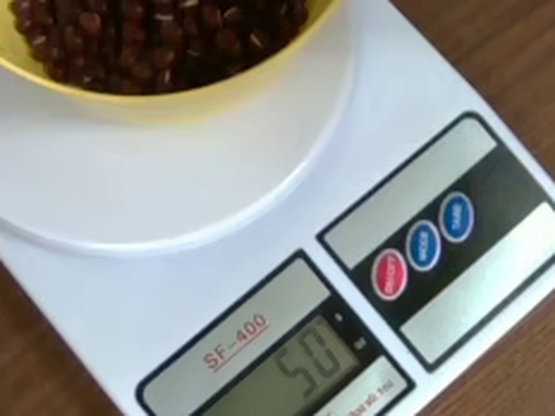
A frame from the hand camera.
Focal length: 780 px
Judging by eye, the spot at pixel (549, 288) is twenty-five centimetres from the camera.
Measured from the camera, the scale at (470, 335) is twenty-four centimetres away.
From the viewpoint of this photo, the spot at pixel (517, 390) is twenty-five centimetres away.
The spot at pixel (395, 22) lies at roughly twenty-six centimetres from the camera.
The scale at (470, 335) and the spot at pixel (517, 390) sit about three centimetres from each other.
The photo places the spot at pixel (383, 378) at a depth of twenty-four centimetres.
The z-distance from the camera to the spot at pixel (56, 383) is twenty-five centimetres.
